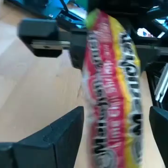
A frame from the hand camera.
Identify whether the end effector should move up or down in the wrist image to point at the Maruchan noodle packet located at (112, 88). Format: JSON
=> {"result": "up"}
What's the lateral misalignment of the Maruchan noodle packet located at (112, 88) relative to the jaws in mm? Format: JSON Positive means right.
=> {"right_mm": -3}
